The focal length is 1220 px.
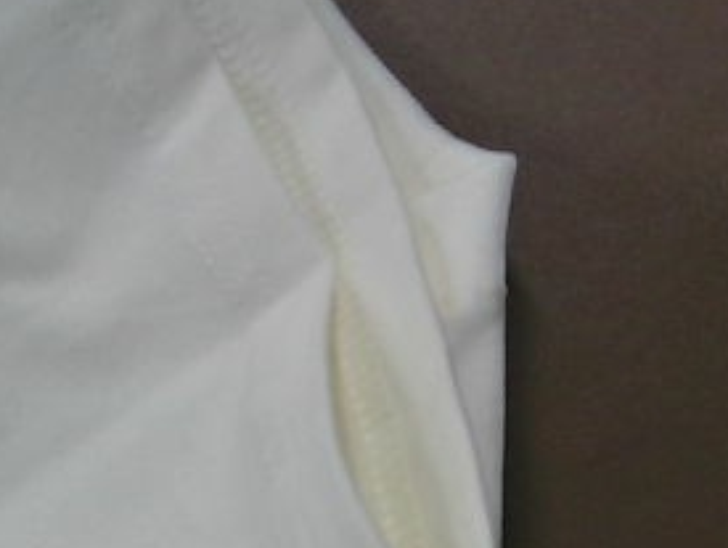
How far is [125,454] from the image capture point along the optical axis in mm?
227

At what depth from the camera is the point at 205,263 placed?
8.83 inches

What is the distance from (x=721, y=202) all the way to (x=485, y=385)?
0.052m

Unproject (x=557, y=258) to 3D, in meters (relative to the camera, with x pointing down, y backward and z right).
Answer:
(-0.003, -0.225, 0.035)

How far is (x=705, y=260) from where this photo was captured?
22.3 centimetres

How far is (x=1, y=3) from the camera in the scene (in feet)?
0.737

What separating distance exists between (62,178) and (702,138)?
0.115 m

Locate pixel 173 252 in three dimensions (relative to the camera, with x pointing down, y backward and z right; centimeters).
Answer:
(-0.4, -22.5, -3.5)

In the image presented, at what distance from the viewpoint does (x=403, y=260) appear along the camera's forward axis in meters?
0.220

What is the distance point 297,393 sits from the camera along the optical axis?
0.717 feet

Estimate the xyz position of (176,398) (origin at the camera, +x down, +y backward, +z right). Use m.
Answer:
(0.023, -0.226, -0.035)

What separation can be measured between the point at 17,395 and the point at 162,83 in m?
0.065

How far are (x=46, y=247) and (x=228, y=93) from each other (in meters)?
0.045

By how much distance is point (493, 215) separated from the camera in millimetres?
221

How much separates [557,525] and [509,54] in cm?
8.6

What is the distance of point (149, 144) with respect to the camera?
0.739 feet

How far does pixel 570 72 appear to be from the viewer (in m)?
0.223

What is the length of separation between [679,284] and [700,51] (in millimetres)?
41
